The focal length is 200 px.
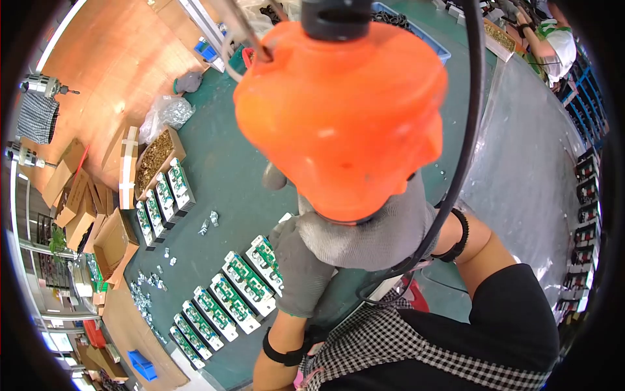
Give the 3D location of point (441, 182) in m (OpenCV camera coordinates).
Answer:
(0.250, -0.009, 0.320)

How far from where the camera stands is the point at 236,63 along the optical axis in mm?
487

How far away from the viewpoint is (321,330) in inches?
10.33

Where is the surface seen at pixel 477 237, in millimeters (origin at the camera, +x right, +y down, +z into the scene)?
(208, 62, 177)

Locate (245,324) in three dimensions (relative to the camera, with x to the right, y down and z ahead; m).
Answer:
(-0.122, 0.264, 0.305)

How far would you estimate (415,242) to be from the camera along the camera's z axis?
0.354 feet

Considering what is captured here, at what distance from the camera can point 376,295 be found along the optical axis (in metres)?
0.345

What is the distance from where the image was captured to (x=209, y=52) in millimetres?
443

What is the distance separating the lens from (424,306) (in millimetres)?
621

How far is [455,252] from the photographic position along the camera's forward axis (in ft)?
0.571

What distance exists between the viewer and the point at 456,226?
164 mm

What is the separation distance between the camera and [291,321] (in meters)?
0.220

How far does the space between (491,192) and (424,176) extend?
0.180m
